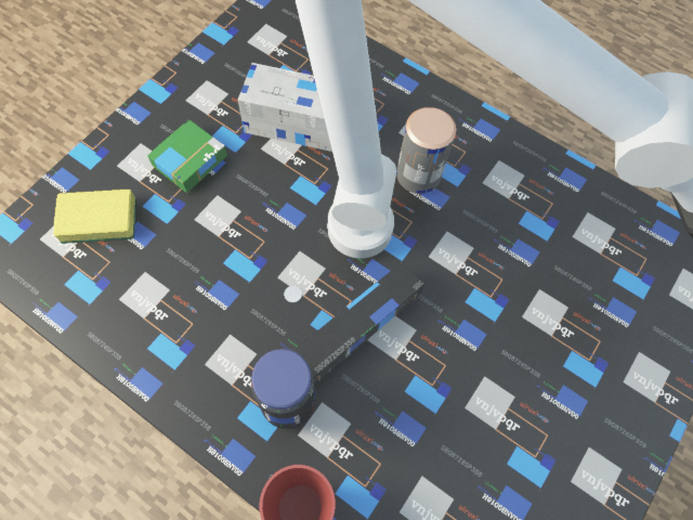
Tell me which of the point at (614,111) and the box near (360,321) sits nearer to the lens.
Answer:
point at (614,111)
Judge whether the sponge near (94,216) lies more than 60 centimetres away from the camera. (Y/N)
Answer:
Y
State how much farther from the camera the point at (395,189) is than the jar near (284,388). Give it in cm. Digits only.
Answer:
25.8
The point at (388,229) and the box near (360,321): distance? Give it in cm. Digits only.
Answer:
13.9
